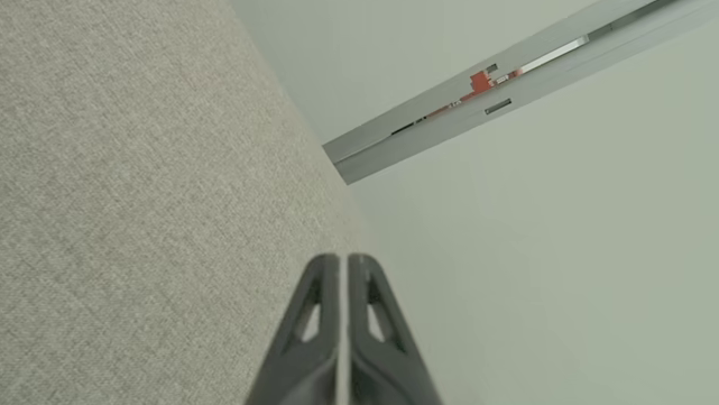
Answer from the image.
Query: Taking the spot at [101, 323] as the reference, how far behind it is the spot at [221, 152] in depth, in centimetres?
Result: 10.8 centimetres
Query: Looking at this photo, what's the depth of the spot at [503, 144], in centimetres?
Result: 75.9 centimetres
Query: Please report the distance between the lens and the spot at [343, 38]. (in centimetres)
Result: 71.1 centimetres
Query: how far away is the spot at [436, 248] from the camera in this shot
(in centimetres)
Result: 85.0 centimetres
